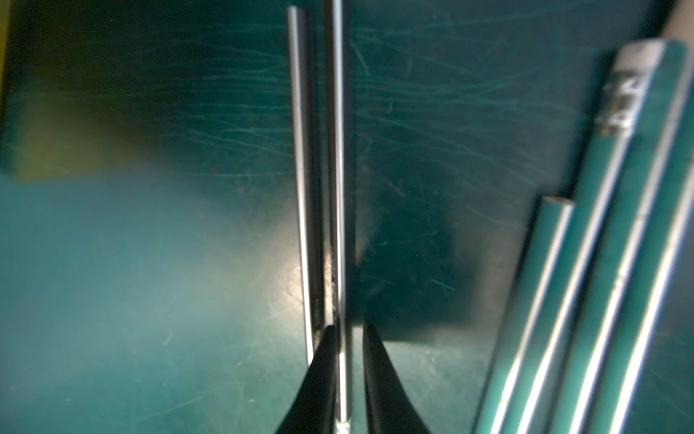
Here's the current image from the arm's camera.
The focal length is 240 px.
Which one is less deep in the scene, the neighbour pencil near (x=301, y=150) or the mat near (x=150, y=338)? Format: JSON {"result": "neighbour pencil"}
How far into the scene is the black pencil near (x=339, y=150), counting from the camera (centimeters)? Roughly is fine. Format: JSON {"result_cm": 8}
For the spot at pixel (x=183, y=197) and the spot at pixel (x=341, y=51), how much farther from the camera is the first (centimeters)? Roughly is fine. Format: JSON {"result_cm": 3}
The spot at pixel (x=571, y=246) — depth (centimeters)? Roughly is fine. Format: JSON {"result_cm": 7}
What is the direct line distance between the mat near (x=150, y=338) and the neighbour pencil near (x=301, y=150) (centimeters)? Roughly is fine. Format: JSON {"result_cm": 13}
